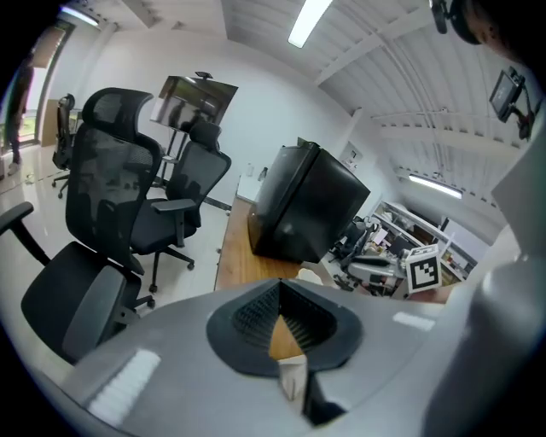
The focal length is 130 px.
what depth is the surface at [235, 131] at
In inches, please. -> 64.3 in
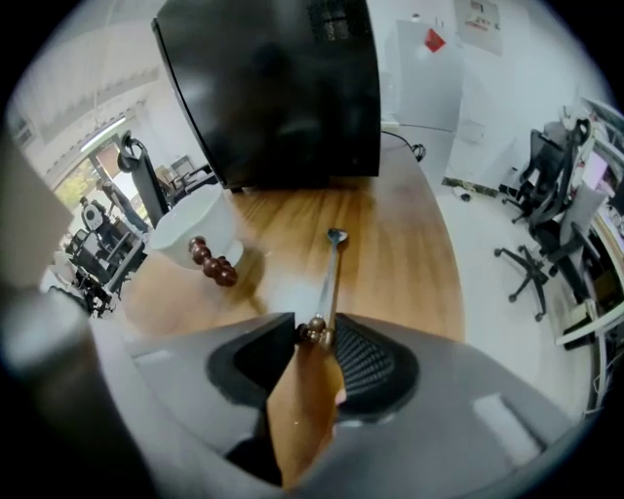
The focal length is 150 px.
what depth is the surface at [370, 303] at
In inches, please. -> 4.7 in
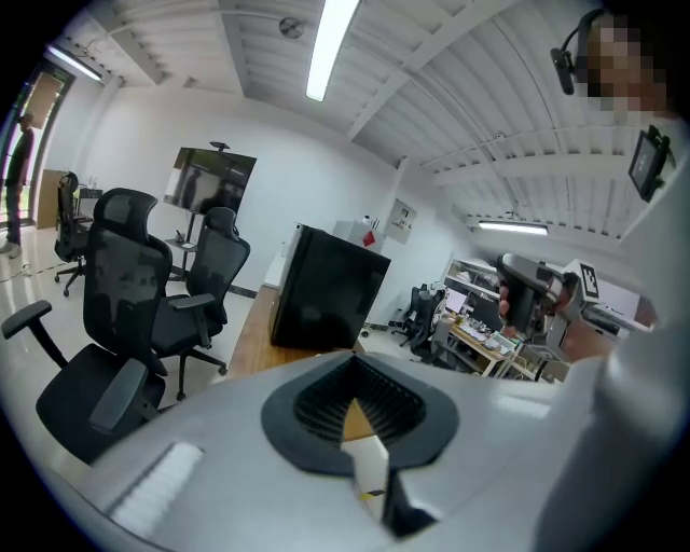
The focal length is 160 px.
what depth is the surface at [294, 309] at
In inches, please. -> 22.7 in
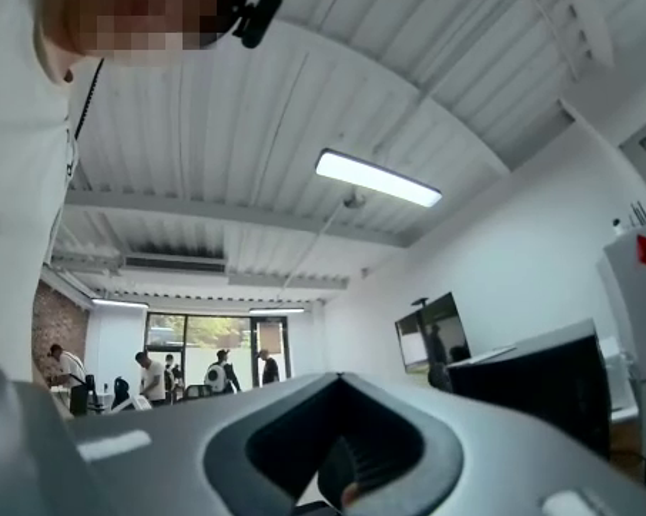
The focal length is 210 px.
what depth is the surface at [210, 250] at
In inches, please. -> 108.5 in
